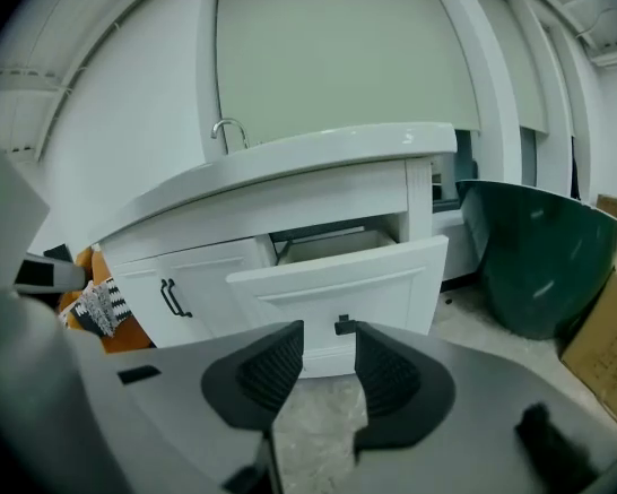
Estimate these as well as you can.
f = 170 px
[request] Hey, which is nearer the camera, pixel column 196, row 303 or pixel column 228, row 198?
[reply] pixel column 228, row 198
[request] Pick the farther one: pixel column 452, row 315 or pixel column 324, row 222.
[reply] pixel column 452, row 315
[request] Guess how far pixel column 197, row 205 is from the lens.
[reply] 0.309 m
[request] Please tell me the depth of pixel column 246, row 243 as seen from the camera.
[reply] 0.329 m
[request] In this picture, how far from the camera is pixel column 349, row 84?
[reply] 0.669 m
